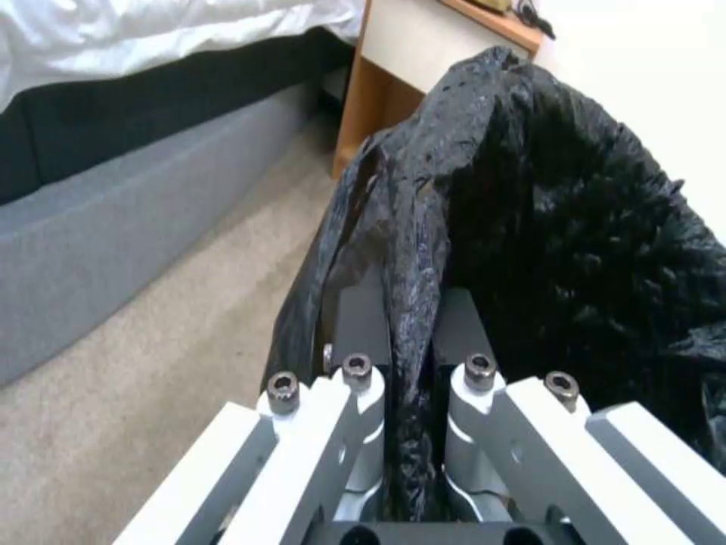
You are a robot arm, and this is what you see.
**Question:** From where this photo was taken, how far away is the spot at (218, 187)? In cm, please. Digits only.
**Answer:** 76.3

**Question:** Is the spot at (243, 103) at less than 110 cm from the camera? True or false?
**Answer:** true

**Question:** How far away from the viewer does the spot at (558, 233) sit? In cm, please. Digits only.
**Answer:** 20.0

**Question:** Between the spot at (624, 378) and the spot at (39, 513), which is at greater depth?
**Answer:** spot at (39, 513)

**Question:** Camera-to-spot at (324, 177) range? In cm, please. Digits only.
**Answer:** 106.2

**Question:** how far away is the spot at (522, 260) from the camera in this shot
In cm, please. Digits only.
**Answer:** 20.4

